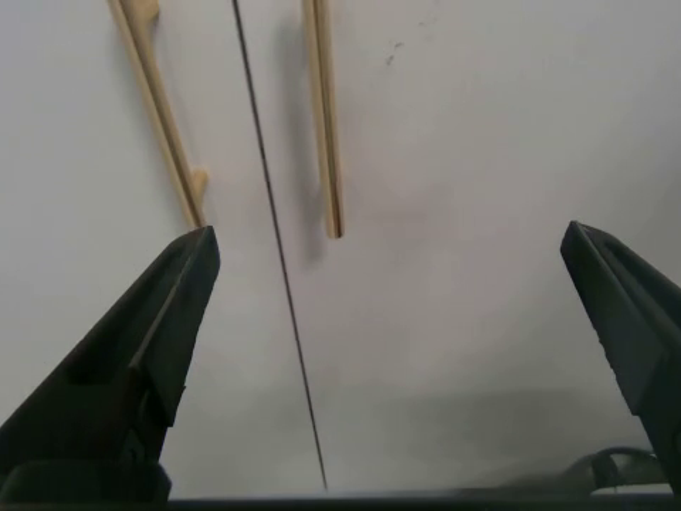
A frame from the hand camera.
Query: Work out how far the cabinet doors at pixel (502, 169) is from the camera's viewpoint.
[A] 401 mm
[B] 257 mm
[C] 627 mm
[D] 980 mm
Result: B
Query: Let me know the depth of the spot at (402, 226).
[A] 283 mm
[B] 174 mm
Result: A
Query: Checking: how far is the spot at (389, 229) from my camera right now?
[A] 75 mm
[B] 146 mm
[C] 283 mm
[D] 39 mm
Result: C
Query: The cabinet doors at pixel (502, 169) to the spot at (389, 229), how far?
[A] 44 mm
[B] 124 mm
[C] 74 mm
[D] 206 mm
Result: C
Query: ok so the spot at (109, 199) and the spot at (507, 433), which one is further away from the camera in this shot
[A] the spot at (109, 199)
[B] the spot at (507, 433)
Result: B
